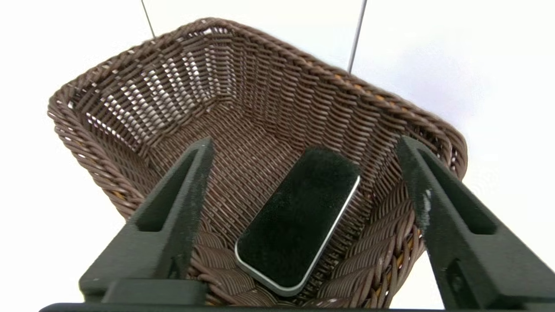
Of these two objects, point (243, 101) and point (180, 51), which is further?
point (243, 101)

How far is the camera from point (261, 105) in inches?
12.78

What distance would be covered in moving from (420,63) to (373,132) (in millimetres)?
63

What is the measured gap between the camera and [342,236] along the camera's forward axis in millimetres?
245

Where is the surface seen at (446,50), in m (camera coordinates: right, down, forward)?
(0.114, -0.073, 0.190)

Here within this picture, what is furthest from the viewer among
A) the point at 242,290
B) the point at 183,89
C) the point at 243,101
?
the point at 243,101

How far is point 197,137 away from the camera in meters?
0.325

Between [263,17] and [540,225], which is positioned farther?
[263,17]

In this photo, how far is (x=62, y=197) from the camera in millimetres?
284

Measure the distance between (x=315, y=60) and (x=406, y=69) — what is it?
76mm

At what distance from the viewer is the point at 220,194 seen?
278mm

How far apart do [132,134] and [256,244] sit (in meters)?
0.183

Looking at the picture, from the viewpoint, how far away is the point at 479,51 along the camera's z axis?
177 millimetres

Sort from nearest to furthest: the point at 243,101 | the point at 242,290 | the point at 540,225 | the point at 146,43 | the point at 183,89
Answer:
the point at 242,290
the point at 540,225
the point at 146,43
the point at 183,89
the point at 243,101

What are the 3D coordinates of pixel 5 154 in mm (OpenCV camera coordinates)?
(-314, -4, 320)

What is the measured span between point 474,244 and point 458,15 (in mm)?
168

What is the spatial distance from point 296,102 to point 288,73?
1.16 inches

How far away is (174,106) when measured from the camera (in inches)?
12.66

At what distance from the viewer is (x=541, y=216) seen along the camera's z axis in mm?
202

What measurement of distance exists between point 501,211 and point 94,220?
1.172ft

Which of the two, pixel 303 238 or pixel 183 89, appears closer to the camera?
pixel 303 238

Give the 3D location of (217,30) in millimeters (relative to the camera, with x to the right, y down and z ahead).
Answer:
(-68, -138, 304)

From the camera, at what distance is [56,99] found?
0.230 metres
